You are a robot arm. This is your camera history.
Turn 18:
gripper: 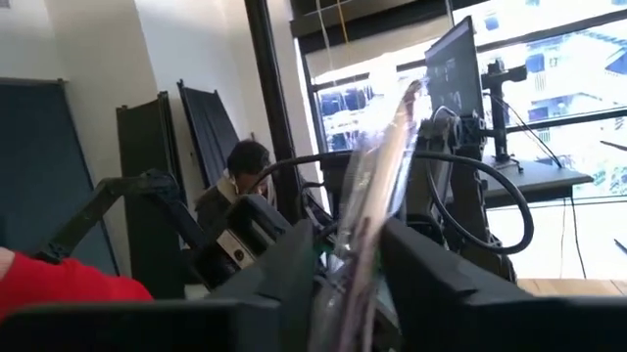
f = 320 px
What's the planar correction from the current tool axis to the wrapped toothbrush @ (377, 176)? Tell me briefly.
0.8 centimeters right and 2.0 centimeters up, roughly.
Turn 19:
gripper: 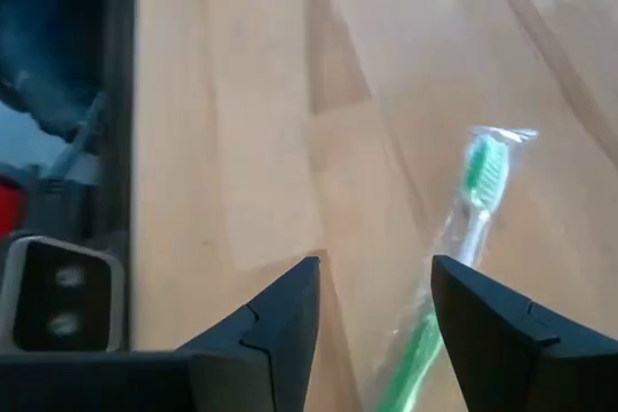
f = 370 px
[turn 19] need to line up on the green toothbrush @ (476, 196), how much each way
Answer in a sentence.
Adjust 4.3 centimeters right and 0.6 centimeters up.
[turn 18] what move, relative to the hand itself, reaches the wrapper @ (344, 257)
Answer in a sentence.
Move the gripper 0.3 centimeters left, 0.1 centimeters down and 1.4 centimeters back.
